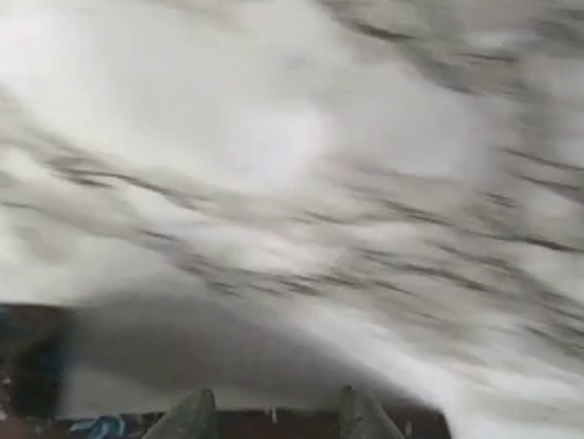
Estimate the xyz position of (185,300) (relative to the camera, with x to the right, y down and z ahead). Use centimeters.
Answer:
(-2.7, 2.1, 20.3)

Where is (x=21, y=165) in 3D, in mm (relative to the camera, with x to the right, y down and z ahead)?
(-60, -12, 182)

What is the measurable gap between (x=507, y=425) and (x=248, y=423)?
0.08 meters

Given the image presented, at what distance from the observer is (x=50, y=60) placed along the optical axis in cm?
16.7

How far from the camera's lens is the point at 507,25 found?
0.16 m

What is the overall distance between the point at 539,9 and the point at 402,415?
0.12 metres

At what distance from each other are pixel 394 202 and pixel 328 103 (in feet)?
0.09

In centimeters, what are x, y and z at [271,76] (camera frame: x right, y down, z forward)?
(-0.4, -2.8, 16.6)

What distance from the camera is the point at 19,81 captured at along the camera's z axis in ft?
0.56

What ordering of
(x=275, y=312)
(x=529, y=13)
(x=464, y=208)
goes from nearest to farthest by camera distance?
1. (x=529, y=13)
2. (x=464, y=208)
3. (x=275, y=312)

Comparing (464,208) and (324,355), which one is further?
(324,355)

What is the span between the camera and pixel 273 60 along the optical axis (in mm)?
164

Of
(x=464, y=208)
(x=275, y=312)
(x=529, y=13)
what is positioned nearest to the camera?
(x=529, y=13)

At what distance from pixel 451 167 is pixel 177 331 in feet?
0.27

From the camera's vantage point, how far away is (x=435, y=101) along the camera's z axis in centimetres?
16.8

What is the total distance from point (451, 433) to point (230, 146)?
0.364 ft

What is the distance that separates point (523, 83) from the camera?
0.540 ft

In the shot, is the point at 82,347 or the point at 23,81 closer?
the point at 23,81

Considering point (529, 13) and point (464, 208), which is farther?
point (464, 208)

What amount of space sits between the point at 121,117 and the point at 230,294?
0.173 ft

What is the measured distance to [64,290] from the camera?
203 mm

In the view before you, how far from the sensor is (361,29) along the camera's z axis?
0.16 meters

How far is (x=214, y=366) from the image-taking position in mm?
217
